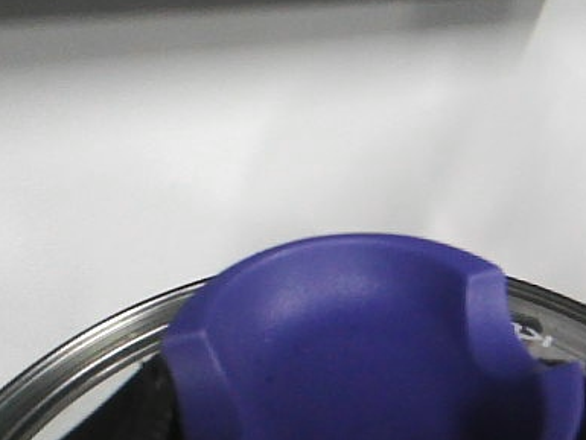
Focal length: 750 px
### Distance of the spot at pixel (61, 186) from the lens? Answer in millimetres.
364 millimetres

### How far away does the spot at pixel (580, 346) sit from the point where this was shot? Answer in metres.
0.171 metres

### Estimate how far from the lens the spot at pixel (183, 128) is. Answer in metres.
0.383 metres

